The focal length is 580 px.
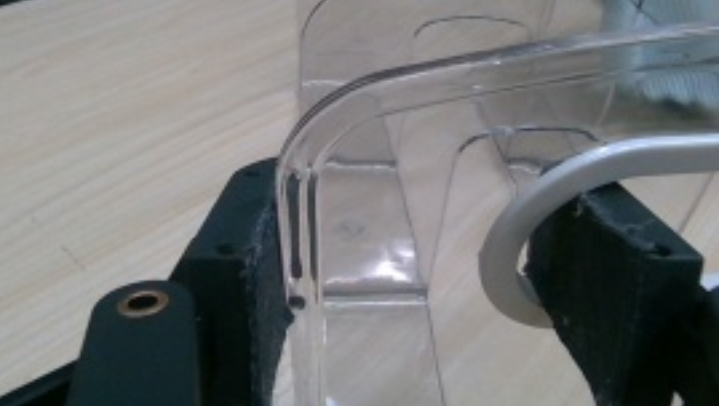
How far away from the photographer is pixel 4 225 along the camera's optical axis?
254 mm

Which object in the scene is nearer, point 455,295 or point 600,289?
point 600,289

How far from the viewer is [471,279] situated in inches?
9.32

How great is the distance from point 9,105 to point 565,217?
0.332 metres

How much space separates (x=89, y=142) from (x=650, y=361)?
0.291 metres

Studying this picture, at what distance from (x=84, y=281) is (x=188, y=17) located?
247 mm

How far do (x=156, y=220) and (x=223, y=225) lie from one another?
0.626ft

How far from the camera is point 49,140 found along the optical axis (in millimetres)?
300

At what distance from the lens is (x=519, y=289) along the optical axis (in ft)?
0.317

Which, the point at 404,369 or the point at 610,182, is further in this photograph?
the point at 404,369

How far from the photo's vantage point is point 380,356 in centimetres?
21.0

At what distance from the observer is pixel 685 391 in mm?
71

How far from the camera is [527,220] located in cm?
9.0

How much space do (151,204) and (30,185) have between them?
6.2 centimetres

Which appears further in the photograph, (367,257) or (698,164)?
(367,257)

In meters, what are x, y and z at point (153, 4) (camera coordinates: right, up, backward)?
(-0.155, 0.151, -0.429)

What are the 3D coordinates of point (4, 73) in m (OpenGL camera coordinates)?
(-0.217, 0.079, -0.349)

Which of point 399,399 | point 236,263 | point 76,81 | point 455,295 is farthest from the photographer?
point 76,81

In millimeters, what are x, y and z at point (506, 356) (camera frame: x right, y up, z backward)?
(53, -55, -211)

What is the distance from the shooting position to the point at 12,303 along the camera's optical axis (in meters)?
0.223

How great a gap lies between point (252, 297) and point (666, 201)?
26.1 centimetres

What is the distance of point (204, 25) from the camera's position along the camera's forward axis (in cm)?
40.5

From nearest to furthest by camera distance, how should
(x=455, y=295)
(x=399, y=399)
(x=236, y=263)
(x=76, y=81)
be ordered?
1. (x=236, y=263)
2. (x=399, y=399)
3. (x=455, y=295)
4. (x=76, y=81)
